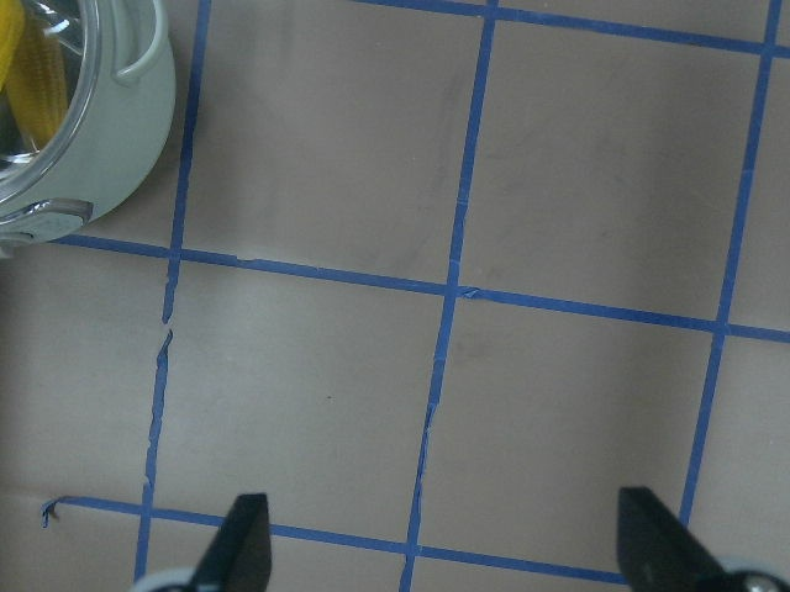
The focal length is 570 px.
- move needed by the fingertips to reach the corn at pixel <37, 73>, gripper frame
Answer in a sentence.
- That's 28.4 centimeters left, 19.7 centimeters up and 28.5 centimeters forward.
